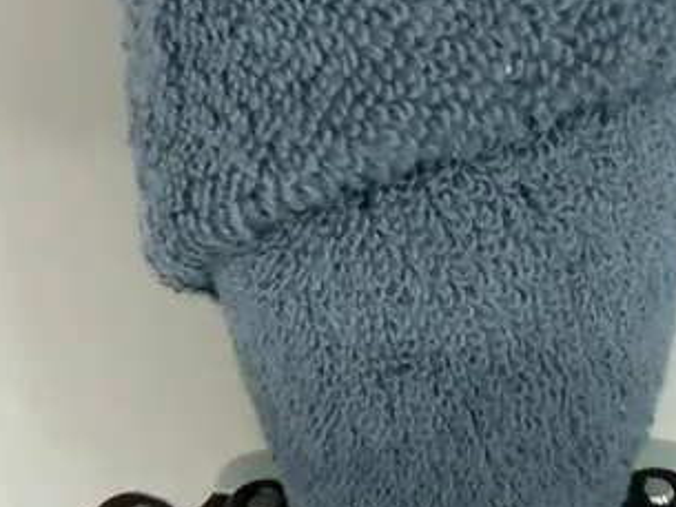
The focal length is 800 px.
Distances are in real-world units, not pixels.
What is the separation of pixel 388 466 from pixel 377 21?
4.8 centimetres

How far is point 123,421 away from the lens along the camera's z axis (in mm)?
176

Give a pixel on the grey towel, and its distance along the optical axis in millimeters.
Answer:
(431, 145), 76 millimeters

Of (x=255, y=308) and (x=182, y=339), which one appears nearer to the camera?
(x=255, y=308)

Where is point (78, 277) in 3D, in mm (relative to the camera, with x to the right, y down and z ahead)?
(-54, 6, 161)

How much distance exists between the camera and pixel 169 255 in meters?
0.087

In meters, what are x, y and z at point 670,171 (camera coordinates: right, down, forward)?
(0.036, -0.008, 0.081)

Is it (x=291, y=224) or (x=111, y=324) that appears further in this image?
(x=111, y=324)

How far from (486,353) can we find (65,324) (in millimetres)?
110

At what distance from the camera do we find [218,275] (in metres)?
0.088

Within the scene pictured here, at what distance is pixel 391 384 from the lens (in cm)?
8.5

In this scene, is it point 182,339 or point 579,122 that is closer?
point 579,122

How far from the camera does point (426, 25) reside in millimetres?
73

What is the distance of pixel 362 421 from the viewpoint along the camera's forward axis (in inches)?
3.45

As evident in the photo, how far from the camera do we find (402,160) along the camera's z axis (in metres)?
0.076

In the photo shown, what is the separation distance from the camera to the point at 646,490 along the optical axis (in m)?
0.100

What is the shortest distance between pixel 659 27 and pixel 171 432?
0.142m
